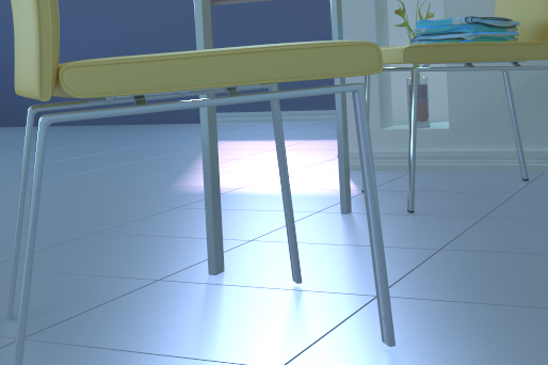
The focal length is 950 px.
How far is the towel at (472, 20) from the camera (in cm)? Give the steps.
Opposite edges: (416, 24), (519, 22)
Physical size ≈ 25.5 cm
Size in the image = √((519 - 416)² + (24 - 22)²) = 103 px
Distance from the camera = focal length × physical size / size in the image = 950 × 25.5 / 103 = 235.2 cm
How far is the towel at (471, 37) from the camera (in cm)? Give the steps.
Opposite edges: (412, 39), (518, 36)
Physical size ≈ 26.1 cm
Size in the image = √((518 - 412)² + (39 - 36)²) = 106 px
Distance from the camera = focal length × physical size / size in the image = 950 × 26.1 / 106 = 233.9 cm
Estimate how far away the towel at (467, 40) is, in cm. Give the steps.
Opposite edges: (413, 40), (517, 38)
Physical size ≈ 25.7 cm
Size in the image = √((517 - 413)² + (40 - 38)²) = 104 px
Distance from the camera = focal length × physical size / size in the image = 950 × 25.7 / 104 = 234.8 cm
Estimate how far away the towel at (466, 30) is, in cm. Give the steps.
Opposite edges: (414, 30), (517, 28)
Physical size ≈ 25.5 cm
Size in the image = √((517 - 414)² + (30 - 28)²) = 103 px
Distance from the camera = focal length × physical size / size in the image = 950 × 25.5 / 103 = 235.2 cm
